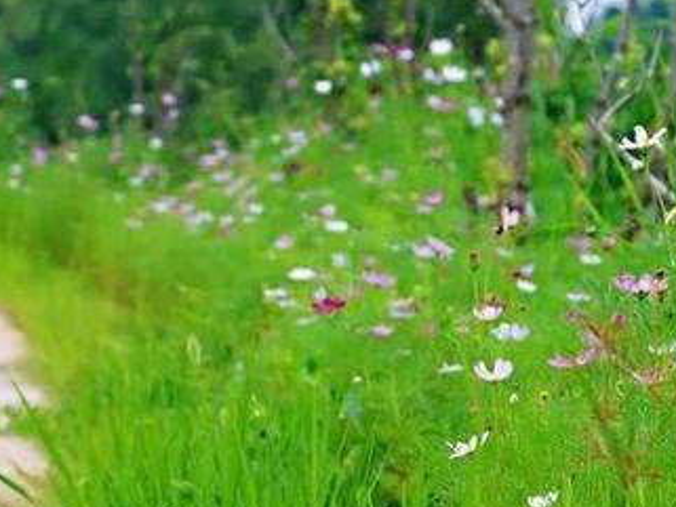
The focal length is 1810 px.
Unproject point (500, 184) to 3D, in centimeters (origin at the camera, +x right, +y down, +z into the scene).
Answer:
(61, -26, 678)

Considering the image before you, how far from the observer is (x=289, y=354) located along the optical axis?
4.63 metres

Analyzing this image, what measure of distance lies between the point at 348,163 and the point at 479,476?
697cm

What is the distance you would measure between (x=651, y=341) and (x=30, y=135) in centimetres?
1300

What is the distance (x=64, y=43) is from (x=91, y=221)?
10.4m

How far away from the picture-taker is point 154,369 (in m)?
5.29

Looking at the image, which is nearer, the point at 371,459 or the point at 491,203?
the point at 371,459

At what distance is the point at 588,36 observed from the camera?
598cm

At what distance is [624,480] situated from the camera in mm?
1735

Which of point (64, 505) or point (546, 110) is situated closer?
point (64, 505)

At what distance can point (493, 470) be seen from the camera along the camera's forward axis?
2.87 meters

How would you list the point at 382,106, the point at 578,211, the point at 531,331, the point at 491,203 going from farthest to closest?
the point at 382,106 → the point at 491,203 → the point at 578,211 → the point at 531,331

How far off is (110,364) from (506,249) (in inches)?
57.2

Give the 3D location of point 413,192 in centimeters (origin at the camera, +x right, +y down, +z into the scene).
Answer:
(31, -25, 749)

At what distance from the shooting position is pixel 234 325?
5.91 metres

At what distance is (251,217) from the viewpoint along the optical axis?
8.25 metres

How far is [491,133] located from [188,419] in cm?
432

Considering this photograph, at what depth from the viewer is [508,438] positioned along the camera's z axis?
9.75 ft

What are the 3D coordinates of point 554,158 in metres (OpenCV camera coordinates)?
(0.96, -0.42, 7.97)

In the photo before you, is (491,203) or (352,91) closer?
(491,203)

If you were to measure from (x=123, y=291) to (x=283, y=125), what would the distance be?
13.0 feet

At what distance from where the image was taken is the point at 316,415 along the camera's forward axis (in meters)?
3.86

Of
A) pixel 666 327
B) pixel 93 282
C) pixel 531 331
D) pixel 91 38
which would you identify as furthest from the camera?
pixel 91 38
